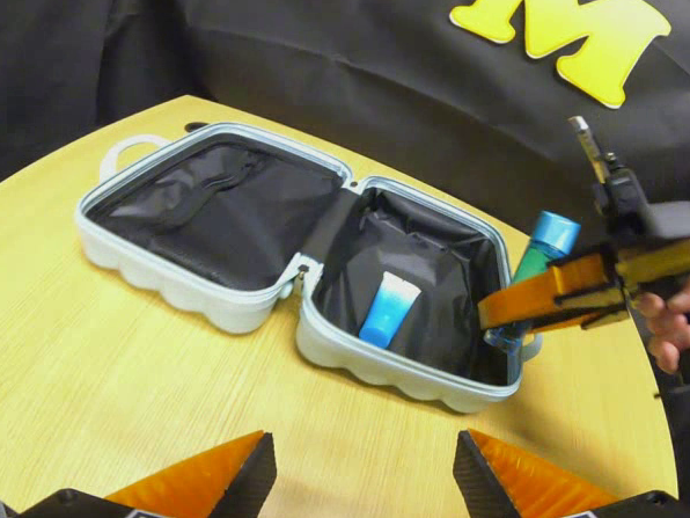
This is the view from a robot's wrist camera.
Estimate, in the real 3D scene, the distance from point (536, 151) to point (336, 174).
35 centimeters

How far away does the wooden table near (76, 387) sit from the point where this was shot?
20 centimeters

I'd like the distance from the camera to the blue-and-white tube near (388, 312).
35 centimeters

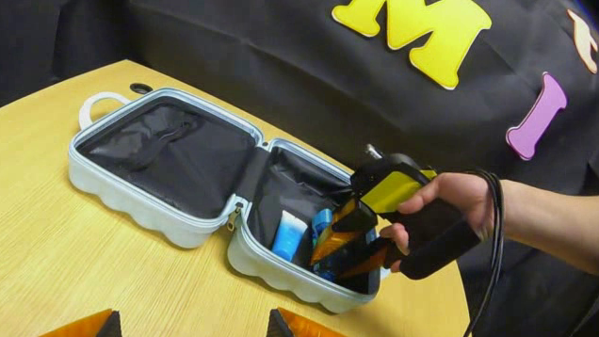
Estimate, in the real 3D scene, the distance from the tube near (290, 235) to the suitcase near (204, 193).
14 centimeters

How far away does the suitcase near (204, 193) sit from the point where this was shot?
34 centimeters

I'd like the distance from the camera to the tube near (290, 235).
40 centimeters

